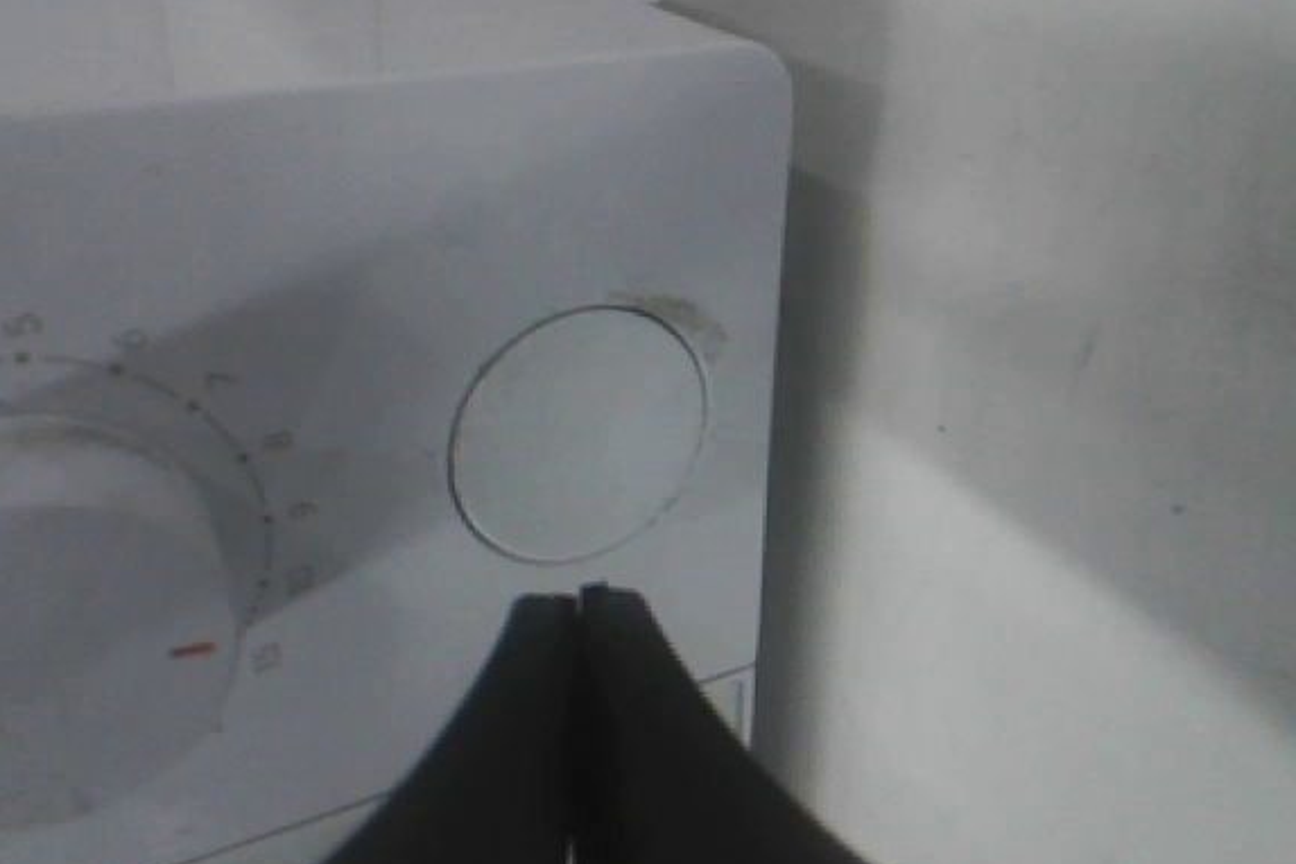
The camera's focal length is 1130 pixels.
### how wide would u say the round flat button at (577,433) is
1.4 inches

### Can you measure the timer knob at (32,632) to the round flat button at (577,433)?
2.5 inches

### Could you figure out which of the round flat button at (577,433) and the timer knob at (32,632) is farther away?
the round flat button

